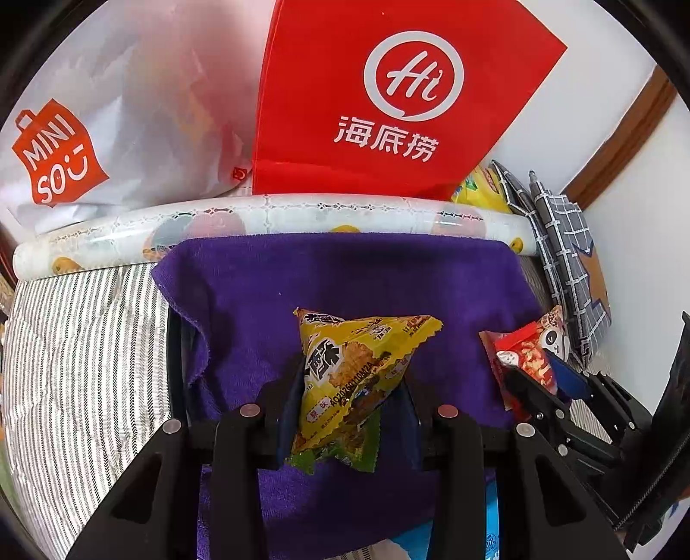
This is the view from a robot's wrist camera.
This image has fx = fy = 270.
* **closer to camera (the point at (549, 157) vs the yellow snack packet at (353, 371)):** The yellow snack packet at (353, 371)
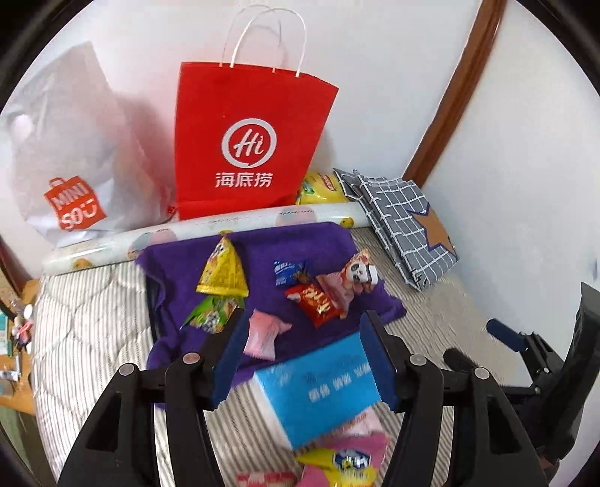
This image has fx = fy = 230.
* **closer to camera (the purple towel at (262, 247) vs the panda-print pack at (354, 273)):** The panda-print pack
